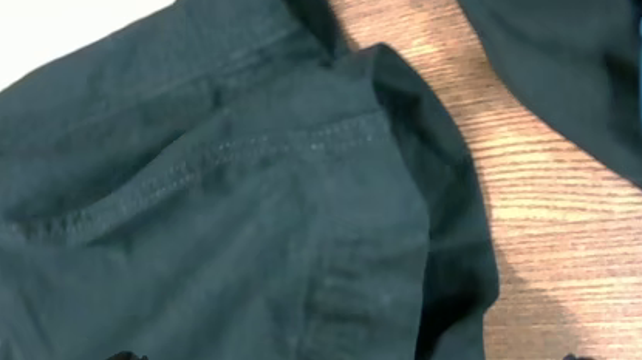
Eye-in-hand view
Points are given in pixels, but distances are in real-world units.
Q: Tell me the distance between point (594,40) and point (40,48).
A: 27.2 cm
Q: what is distance between point (14,291) and point (136,68)
A: 15.4 cm
Q: does point (136,68) sit closer to the lens than point (420,47) does
Reply YES or NO.
A: NO
Q: How far apart, point to point, are point (477,170) and point (420,47)?
A: 5.8 cm
Q: Where along the depth axis is point (40,48), counting from the camera?
A: 28.2 cm
Q: depth check: point (594,40) vs point (14,291), which is farther
A: point (14,291)
Q: What's the distance to point (477,170) from the camera position?
A: 20.7 cm
Q: How far off is point (553,158) from whoever took this picture?
A: 19.6 cm
